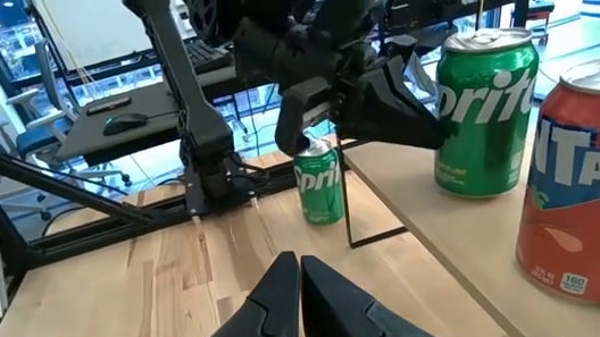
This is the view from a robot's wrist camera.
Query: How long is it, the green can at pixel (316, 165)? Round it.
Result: 5 inches
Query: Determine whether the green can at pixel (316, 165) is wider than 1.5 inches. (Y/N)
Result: Y
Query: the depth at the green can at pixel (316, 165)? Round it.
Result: 20 inches
